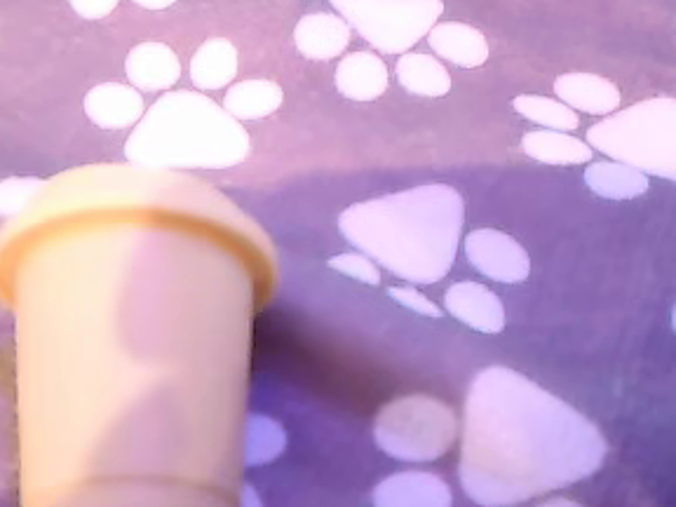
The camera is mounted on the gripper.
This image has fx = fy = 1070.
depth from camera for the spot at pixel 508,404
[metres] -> 0.147 metres
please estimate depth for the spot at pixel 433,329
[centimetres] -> 15.4 centimetres
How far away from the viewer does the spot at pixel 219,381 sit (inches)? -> 4.9 inches
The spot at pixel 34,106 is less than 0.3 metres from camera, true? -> yep
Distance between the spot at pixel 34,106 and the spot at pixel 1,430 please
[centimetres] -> 6.5 centimetres
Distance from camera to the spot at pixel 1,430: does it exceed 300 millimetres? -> nope
